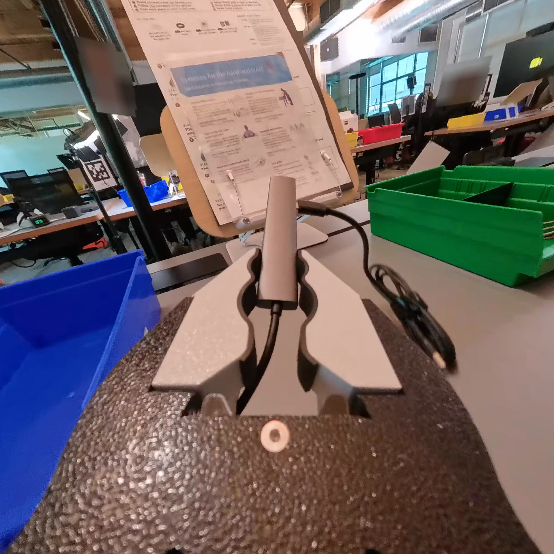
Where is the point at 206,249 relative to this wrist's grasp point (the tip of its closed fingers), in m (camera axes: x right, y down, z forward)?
(-0.185, -0.059, 0.458)

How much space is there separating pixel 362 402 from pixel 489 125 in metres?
3.46

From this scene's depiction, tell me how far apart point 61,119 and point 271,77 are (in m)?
7.01

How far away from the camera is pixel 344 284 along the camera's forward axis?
0.10 m

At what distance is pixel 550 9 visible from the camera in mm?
4244

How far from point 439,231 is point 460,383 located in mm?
240

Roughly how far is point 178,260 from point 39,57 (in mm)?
7093

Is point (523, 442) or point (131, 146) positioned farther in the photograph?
point (131, 146)

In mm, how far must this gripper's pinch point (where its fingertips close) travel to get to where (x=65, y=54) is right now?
791

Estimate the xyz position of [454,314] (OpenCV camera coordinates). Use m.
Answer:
(0.212, 0.045, 0.278)

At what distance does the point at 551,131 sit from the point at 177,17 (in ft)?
14.05

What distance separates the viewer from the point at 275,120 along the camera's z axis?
431 mm

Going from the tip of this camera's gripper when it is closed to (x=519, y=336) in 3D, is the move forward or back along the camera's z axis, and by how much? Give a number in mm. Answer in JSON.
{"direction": "forward", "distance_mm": 87}

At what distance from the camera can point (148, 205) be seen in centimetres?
72.1

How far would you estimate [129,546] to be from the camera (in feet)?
0.12

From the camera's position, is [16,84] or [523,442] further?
[16,84]

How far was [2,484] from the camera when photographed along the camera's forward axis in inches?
7.79

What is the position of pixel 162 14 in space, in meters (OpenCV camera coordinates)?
(-0.193, -0.441, 0.391)

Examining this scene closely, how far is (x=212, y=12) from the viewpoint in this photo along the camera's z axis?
42.0cm

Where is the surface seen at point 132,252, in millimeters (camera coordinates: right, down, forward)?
(-219, -37, 353)

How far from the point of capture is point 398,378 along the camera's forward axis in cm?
6.6

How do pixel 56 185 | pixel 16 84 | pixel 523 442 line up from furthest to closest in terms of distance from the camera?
pixel 16 84, pixel 56 185, pixel 523 442

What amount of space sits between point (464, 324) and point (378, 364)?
0.874ft

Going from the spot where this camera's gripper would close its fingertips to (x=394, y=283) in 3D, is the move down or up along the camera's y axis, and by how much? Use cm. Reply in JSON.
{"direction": "down", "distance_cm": 2.4}

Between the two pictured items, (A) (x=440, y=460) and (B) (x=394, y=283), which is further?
(B) (x=394, y=283)

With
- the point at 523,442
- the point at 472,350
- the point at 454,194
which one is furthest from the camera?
the point at 454,194

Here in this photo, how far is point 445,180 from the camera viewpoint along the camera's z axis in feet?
1.70
